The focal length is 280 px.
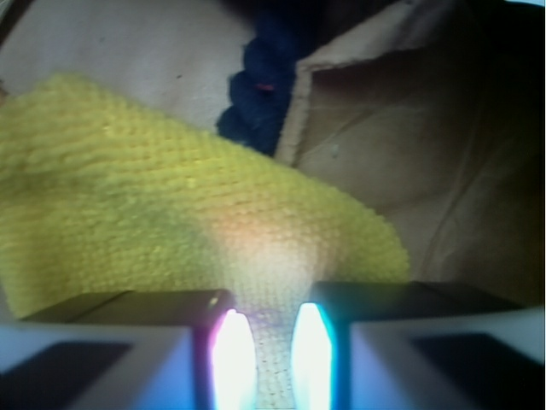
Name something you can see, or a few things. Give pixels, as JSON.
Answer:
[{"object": "cloth", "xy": [153, 196]}]

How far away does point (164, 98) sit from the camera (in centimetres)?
8.4

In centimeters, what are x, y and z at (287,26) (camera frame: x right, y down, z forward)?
(0.7, -4.8, 7.2)

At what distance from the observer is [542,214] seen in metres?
0.071

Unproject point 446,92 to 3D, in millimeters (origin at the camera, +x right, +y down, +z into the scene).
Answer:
(53, -33, 76)

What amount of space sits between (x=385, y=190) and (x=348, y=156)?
0.048 feet

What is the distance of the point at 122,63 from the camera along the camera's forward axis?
85 mm

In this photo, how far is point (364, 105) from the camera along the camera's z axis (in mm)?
72

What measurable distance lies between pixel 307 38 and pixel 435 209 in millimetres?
61

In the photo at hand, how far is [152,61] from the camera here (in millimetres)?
85

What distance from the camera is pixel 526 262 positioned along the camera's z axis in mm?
73

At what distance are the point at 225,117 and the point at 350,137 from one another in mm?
34

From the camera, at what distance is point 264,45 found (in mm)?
73

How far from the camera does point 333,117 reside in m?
0.071
